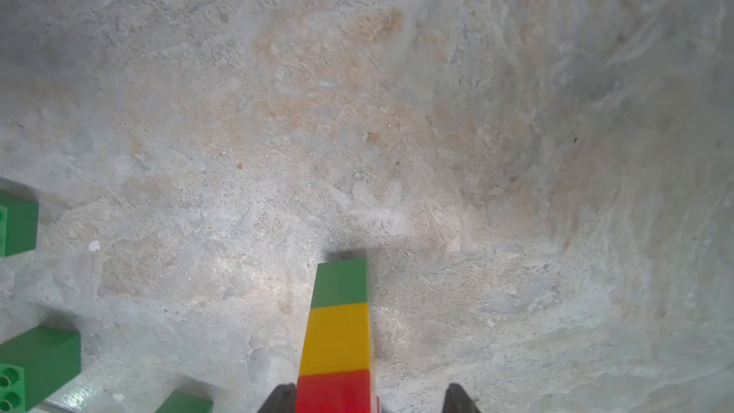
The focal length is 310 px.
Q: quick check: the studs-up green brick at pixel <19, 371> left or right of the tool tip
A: left
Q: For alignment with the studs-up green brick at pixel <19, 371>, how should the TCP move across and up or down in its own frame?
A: left by 8.6 in, then down by 3.1 in
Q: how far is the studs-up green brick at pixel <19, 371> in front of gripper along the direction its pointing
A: 2.8 in
